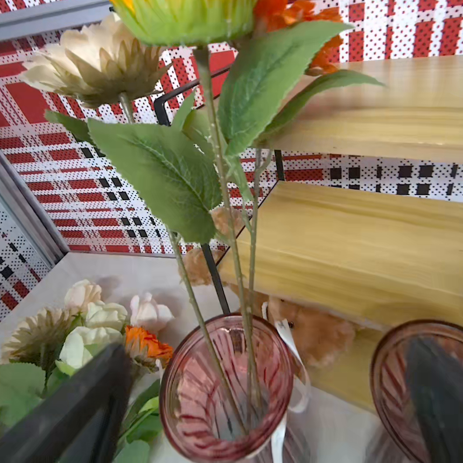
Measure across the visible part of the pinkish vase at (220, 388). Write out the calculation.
Physical size ≈ 9.6 cm
Edges: (161, 388), (292, 388)
Size in pixels = 292 - 161 = 131 px
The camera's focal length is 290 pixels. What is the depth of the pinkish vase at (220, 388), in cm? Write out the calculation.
Depth = focal length * physical size / size in pixels = 290 * 9.6 / 131 = 21.3 cm
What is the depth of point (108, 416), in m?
0.087
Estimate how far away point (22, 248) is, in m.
0.694
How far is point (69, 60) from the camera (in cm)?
18.9
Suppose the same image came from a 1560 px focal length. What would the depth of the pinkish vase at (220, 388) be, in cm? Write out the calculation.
Depth = focal length * physical size / size in pixels = 1560 * 9.6 / 131 = 114.3 cm
